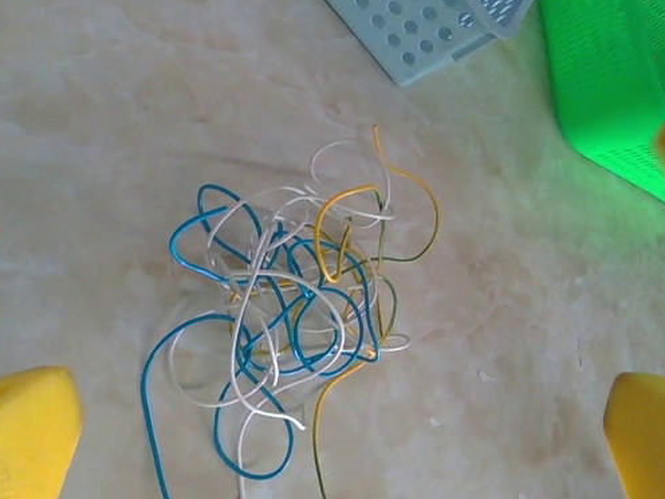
Starting from the middle of the photo, should the arm slide right or left to touch the green basket at (644,39)?
[A] left
[B] right
[B]
Cutting the print down the middle and keeping only the right piece, would you still have most of the green basket at (644,39)?
[A] yes
[B] no
[A]
